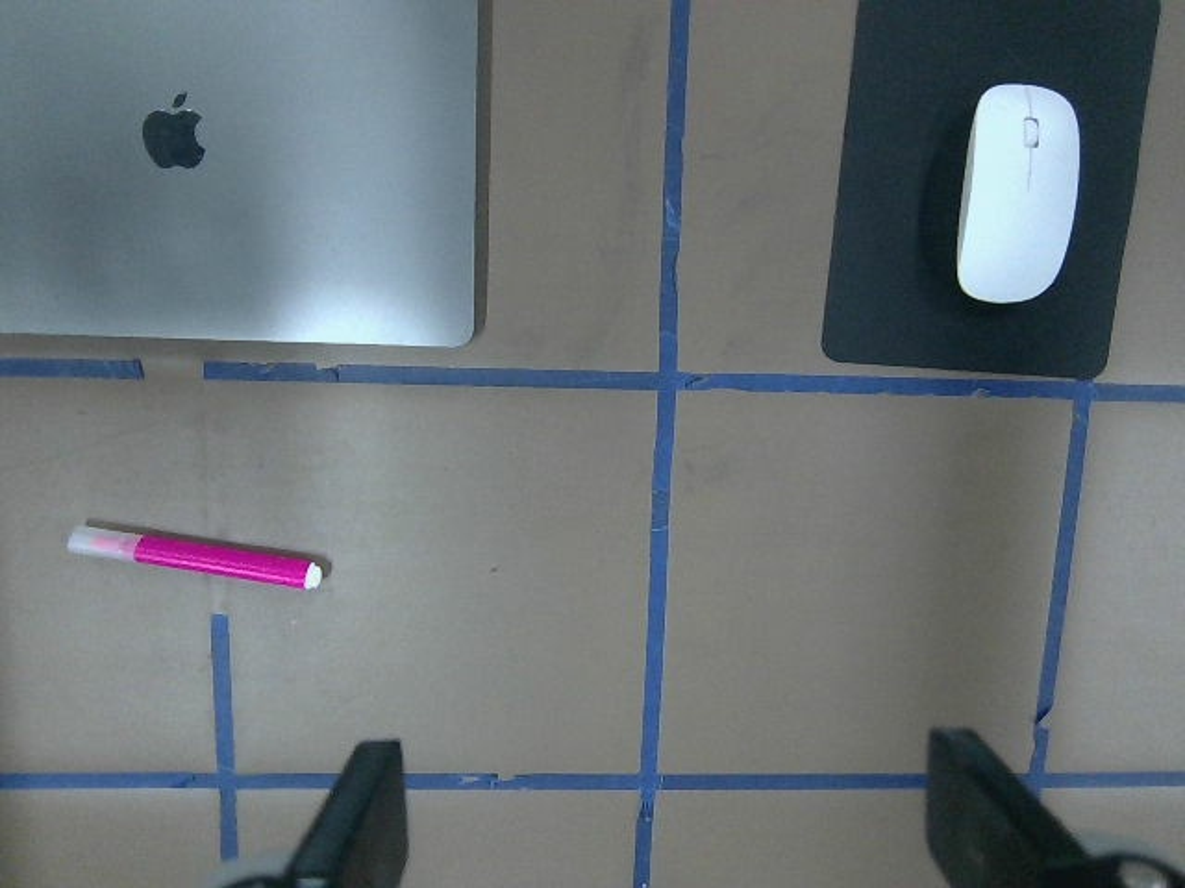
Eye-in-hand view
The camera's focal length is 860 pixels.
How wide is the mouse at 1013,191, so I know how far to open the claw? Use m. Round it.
About 0.06 meters.

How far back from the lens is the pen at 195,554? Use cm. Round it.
The camera is 47 centimeters from the pen at 195,554.

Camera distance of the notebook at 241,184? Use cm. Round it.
The camera is 44 centimeters from the notebook at 241,184.

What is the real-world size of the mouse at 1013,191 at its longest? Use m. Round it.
0.11 meters end to end.

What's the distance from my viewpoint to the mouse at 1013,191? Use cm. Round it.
45 centimeters or so.

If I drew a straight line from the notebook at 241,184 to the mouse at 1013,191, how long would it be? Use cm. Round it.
Around 40 centimeters, point to point.

